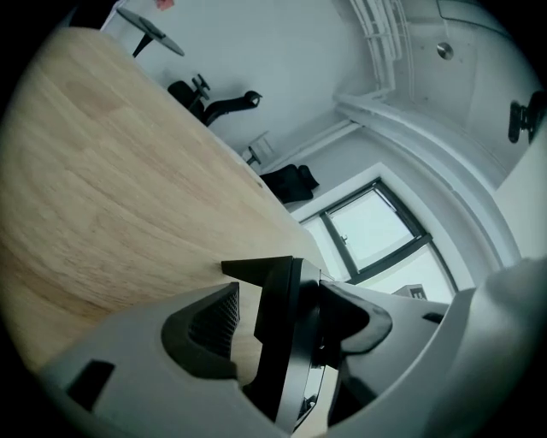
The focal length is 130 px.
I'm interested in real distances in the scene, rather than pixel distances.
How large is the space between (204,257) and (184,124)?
28.0 centimetres

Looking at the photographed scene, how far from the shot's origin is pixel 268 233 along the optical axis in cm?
30.9

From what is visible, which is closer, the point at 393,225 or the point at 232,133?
the point at 393,225

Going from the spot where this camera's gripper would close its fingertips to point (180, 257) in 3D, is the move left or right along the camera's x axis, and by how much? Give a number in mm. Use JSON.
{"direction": "left", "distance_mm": 102}

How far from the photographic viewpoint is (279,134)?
5.892 ft

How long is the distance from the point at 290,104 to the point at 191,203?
2.098 metres

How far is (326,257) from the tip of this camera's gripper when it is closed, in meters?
1.504

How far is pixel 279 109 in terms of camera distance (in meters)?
1.512

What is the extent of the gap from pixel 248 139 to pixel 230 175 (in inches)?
73.00

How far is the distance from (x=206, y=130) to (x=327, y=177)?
1.540 meters

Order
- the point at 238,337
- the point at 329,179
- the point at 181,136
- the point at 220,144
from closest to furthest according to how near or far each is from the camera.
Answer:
the point at 238,337
the point at 181,136
the point at 220,144
the point at 329,179

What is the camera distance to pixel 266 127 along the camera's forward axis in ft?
5.464

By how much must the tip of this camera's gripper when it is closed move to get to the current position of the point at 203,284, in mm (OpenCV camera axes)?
(-83, 14, 4)

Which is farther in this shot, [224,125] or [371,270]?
[224,125]

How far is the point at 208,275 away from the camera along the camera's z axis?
0.125 meters

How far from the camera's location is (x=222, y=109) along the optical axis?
1047mm

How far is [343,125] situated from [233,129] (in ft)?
5.132

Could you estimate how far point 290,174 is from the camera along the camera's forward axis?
1505 millimetres

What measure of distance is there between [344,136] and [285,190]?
140.1 cm

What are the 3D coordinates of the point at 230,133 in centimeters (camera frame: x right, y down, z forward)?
(-67.7, -123.7, 161.5)

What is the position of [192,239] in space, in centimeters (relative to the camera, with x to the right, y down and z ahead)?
(-9.5, 2.2, 13.0)

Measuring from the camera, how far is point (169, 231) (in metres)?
0.109

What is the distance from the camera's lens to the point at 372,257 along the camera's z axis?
1178 mm

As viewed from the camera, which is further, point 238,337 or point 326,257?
point 326,257

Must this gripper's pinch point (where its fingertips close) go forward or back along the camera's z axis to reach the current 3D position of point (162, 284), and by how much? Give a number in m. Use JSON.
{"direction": "back", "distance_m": 0.030}

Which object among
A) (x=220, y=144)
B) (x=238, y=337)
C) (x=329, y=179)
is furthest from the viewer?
(x=329, y=179)

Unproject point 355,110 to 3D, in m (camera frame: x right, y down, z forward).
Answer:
(1.112, -1.535, 1.338)
